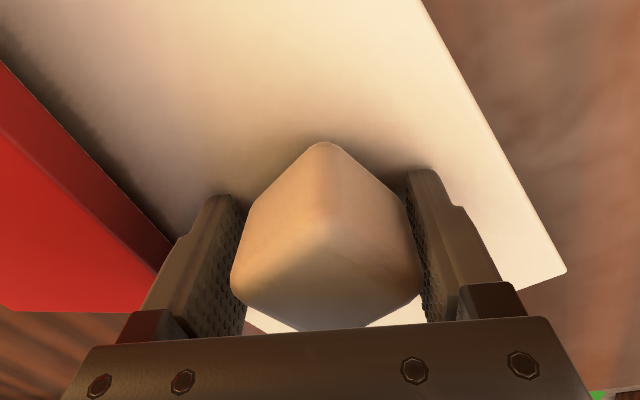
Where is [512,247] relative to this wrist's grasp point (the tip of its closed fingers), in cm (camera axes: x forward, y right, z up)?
(0.7, 8.0, -1.2)

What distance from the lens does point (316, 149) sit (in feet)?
0.326

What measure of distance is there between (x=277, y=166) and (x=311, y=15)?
49 mm

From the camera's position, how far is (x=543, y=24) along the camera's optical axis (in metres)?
0.102

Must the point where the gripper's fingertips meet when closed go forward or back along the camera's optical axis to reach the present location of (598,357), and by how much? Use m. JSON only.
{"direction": "forward", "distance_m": 0.098}

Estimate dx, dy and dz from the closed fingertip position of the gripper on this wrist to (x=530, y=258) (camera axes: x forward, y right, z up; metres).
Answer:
(0.011, 0.091, -0.018)

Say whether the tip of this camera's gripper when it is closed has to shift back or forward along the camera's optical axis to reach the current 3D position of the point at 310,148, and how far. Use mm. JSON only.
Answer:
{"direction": "back", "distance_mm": 28}

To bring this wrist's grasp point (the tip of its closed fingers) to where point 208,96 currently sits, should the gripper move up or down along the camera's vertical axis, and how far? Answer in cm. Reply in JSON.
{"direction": "up", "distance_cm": 4.0}

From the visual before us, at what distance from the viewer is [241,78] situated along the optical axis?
97mm

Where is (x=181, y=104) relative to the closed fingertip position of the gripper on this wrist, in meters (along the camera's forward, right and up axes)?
(-0.029, -0.045, 0.038)

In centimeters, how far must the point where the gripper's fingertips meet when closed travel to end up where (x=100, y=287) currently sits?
10.3

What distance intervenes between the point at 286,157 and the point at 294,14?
0.044 m

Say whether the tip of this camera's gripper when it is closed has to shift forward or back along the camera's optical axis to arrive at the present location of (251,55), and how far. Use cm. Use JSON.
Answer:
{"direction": "back", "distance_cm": 3.8}

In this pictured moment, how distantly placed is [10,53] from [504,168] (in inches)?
6.26

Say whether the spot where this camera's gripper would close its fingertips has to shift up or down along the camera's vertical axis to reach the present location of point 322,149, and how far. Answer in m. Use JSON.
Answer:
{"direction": "up", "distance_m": 0.023}

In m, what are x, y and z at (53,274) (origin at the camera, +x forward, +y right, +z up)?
(0.141, -0.116, -0.032)

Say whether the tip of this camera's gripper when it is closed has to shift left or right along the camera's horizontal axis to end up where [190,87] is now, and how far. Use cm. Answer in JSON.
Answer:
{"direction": "left", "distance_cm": 4.1}

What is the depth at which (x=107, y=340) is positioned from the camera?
9.20 inches

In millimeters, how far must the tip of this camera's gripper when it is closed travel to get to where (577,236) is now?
127

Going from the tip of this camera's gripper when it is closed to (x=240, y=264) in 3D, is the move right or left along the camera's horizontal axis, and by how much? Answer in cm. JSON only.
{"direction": "left", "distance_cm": 2.4}
